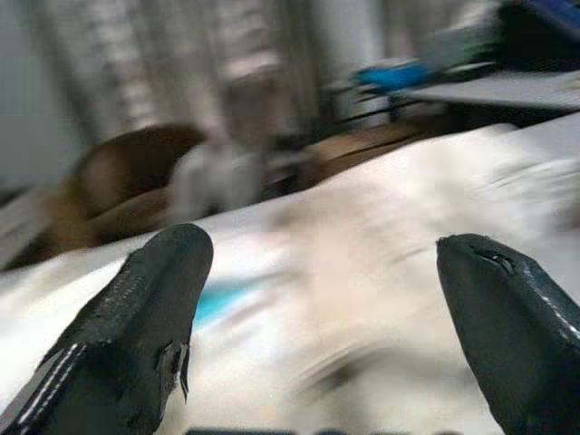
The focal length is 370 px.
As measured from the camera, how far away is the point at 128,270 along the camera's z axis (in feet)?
0.24

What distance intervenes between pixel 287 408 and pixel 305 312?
0.06 metres

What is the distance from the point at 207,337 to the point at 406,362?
0.349ft

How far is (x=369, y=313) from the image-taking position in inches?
8.57

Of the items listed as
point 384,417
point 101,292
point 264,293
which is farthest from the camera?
point 264,293

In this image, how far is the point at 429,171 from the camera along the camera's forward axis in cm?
32.2

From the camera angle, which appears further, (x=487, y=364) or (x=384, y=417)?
(x=384, y=417)

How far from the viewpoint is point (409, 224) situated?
28.4 cm

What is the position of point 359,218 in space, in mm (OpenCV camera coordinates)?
(58, -4, 305)

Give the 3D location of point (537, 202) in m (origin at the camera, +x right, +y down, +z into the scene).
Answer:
(0.184, -0.016, 0.270)

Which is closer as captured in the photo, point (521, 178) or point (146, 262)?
point (146, 262)

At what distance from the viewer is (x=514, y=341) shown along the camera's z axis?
0.07m

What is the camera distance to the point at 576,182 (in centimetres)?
28.2

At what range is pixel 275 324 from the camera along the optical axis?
0.21 m

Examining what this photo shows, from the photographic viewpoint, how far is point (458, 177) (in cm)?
30.0

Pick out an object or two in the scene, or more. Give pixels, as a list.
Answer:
- brown chair (136,172)

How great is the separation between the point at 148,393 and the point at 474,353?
0.229 feet

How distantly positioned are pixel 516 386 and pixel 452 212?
22.4 cm
